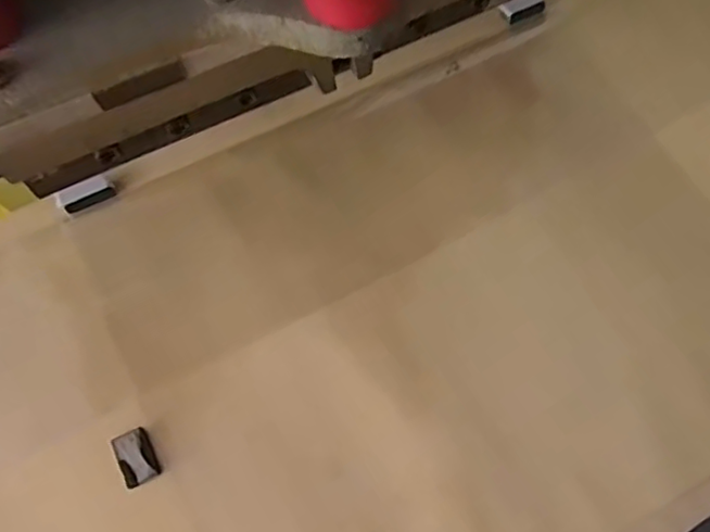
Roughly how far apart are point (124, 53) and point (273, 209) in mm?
110

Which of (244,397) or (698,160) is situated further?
(698,160)

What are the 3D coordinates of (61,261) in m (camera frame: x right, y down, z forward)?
(-0.139, -0.002, 0.320)

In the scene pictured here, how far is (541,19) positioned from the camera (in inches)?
14.15

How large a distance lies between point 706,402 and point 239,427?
20.5 centimetres

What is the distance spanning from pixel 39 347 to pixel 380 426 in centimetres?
16.1

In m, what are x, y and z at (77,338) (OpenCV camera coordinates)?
(-0.126, 0.034, 0.304)

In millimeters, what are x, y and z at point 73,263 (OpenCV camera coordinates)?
(-134, -1, 320)

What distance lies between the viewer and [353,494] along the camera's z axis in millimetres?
260

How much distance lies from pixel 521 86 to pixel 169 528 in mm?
274

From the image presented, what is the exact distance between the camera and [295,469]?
265 mm

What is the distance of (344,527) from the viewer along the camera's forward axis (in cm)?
25.4

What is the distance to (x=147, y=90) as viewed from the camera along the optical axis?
0.774 ft

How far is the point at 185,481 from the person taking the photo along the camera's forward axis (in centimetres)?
26.7

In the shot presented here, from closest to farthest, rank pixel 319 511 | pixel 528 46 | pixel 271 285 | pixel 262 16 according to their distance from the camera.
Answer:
1. pixel 262 16
2. pixel 319 511
3. pixel 271 285
4. pixel 528 46

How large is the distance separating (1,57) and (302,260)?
0.142m

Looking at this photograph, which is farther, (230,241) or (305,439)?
(230,241)

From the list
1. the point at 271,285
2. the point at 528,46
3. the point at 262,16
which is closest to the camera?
the point at 262,16

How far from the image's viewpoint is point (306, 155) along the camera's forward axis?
1.079 ft

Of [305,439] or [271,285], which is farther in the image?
[271,285]

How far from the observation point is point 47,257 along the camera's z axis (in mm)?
322

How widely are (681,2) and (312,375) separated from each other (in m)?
0.316

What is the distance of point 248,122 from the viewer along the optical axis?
1.122ft
